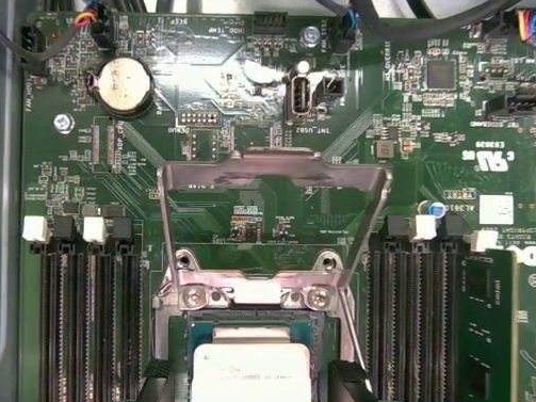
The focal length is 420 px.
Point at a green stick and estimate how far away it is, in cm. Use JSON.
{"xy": [485, 347], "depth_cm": 14.3}
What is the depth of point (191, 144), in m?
0.164
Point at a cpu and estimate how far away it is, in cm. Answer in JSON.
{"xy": [250, 397], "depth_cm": 15.1}
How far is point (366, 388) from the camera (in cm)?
12.6
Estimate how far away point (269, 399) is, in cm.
15.1
